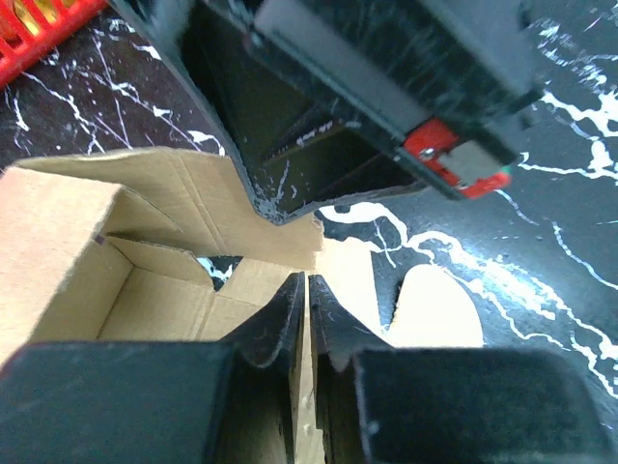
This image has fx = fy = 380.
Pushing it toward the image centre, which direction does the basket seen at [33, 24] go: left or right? right
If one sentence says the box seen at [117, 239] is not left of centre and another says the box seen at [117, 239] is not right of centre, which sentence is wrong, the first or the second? the first
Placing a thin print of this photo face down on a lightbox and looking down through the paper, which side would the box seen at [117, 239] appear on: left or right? right
